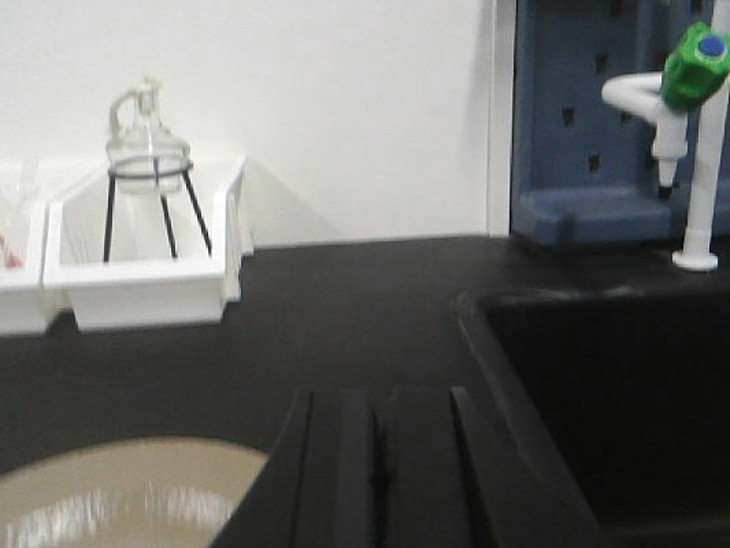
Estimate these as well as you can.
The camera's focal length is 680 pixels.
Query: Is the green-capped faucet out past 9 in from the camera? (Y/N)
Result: Y
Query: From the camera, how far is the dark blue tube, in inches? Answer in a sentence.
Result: This image doesn't seem to have a dark blue tube in it.
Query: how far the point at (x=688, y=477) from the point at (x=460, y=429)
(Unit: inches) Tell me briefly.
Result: Roughly 28.5 in.
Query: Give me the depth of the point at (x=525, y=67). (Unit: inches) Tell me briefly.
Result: 29.6 in, roughly.
